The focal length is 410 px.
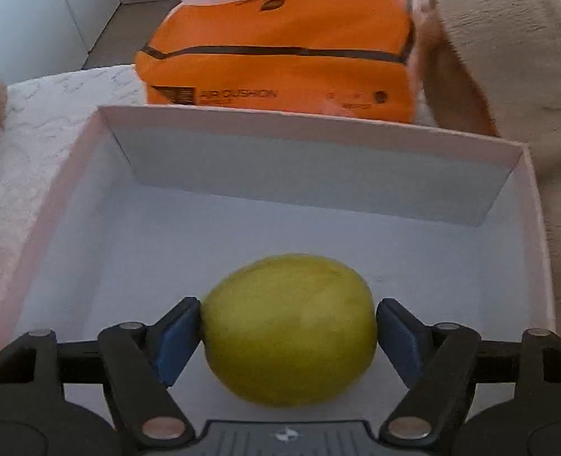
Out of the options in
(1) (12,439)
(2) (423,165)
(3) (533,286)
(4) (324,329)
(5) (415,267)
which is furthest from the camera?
(5) (415,267)

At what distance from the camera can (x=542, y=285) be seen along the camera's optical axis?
0.388ft

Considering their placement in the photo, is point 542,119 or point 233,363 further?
point 542,119

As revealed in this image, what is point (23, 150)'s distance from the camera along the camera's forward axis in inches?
10.43

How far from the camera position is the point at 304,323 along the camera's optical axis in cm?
10.3

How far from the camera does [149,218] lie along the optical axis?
0.221 meters

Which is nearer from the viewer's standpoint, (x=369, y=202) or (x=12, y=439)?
(x=12, y=439)

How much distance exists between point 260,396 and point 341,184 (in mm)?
112

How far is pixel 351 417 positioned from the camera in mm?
163

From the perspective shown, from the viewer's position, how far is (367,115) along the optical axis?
188mm

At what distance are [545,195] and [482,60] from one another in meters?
0.063

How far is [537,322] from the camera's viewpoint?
0.118 m

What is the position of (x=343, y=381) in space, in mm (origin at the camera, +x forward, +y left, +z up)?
(111, -18, -43)

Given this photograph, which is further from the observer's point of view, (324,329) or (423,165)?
(423,165)

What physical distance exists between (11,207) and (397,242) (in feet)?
0.797

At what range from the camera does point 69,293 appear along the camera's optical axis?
0.182 metres

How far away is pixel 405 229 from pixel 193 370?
0.405ft

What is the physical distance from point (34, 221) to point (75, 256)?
1.37 inches

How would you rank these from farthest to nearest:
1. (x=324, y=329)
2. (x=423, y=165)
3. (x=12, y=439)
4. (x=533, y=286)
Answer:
1. (x=423, y=165)
2. (x=533, y=286)
3. (x=324, y=329)
4. (x=12, y=439)

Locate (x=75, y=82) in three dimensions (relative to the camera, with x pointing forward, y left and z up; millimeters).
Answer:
(294, 167, 115)

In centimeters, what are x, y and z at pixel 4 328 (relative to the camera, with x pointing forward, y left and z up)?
(13.5, 10.9, -4.1)

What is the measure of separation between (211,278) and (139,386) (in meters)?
0.133

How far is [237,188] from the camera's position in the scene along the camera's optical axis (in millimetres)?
212
